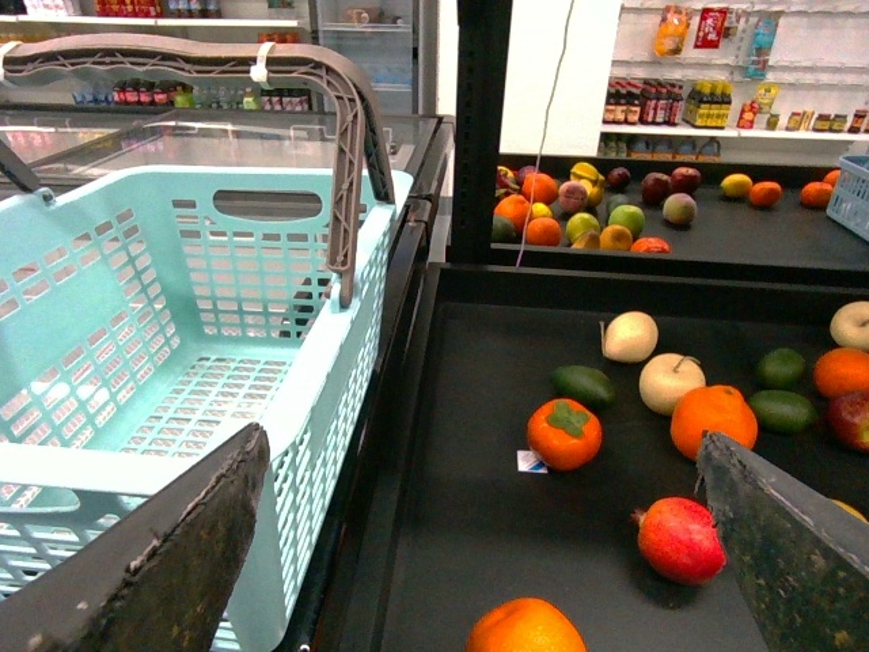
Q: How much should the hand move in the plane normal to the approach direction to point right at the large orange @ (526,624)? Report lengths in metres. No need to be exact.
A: Shift 0.06 metres to the right and 0.33 metres down.
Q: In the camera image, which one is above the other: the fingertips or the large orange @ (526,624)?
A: The fingertips appear above the large orange @ (526,624) in the camera image.
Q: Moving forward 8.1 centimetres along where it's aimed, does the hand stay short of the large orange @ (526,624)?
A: yep
